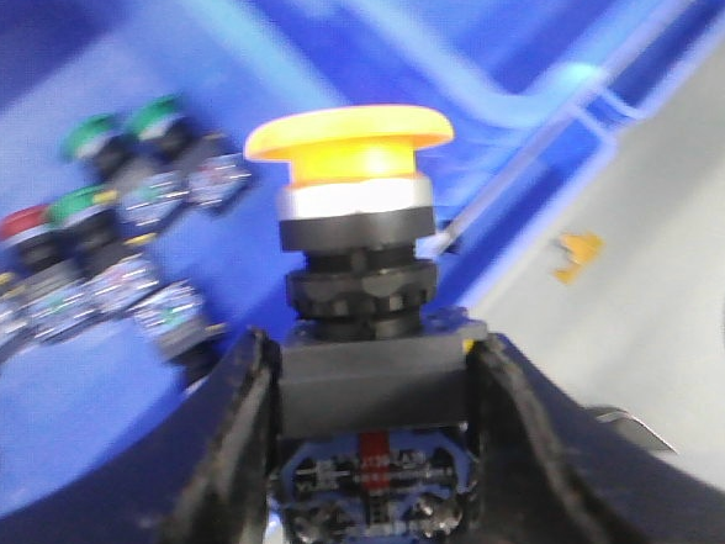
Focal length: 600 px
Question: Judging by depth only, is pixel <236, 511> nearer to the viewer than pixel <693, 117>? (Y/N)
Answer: Y

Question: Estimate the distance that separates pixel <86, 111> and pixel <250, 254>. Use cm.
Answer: about 14.6 cm

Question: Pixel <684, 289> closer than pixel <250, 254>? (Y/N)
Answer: N

